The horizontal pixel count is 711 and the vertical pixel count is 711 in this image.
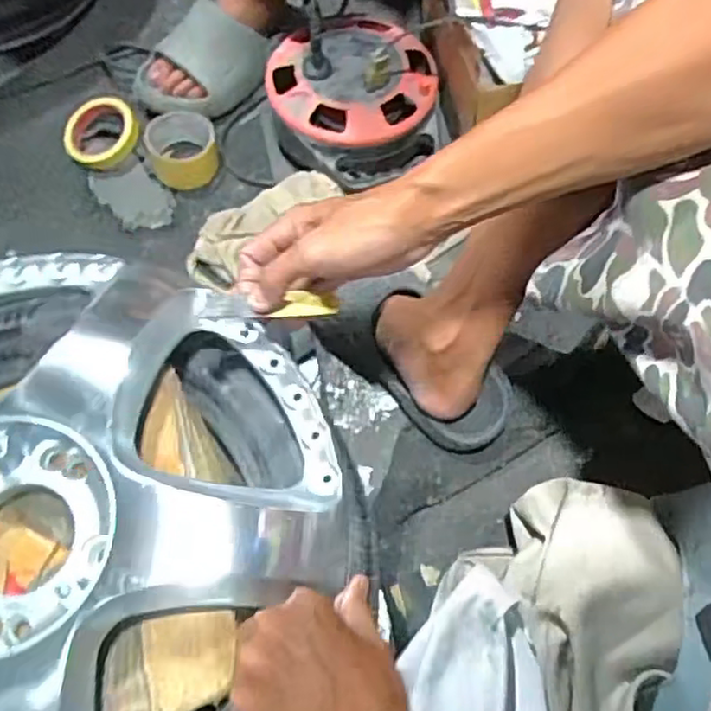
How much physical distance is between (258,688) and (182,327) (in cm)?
27.1

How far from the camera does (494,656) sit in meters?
0.488

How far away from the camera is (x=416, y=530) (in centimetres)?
66.0

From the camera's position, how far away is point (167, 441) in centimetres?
49.5

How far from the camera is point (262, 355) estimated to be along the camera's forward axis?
0.522 metres

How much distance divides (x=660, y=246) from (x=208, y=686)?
394 mm

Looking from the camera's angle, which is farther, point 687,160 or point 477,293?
point 477,293

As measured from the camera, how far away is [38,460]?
19.11 inches

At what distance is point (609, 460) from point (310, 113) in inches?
19.96

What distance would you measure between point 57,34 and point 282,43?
366mm

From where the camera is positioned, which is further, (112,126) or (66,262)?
(112,126)

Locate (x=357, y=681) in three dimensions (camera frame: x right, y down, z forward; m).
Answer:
(0.001, 0.166, 0.346)

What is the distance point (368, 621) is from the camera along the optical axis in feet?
1.427

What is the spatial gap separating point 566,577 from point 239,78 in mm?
747

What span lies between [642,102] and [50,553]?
47.4 centimetres

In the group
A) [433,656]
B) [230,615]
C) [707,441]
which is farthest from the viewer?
[433,656]

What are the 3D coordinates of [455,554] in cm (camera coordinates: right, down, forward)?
(9.6, 19.1, 65.2)

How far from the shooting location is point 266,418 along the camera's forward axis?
54.4 centimetres

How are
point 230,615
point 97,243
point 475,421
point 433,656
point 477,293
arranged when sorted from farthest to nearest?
point 97,243 → point 475,421 → point 477,293 → point 433,656 → point 230,615

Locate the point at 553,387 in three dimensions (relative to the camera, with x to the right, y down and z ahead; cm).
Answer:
(20.5, 3.3, 70.3)

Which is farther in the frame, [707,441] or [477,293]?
[477,293]

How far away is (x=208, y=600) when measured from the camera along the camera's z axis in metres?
0.434

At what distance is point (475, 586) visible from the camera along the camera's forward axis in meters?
0.523
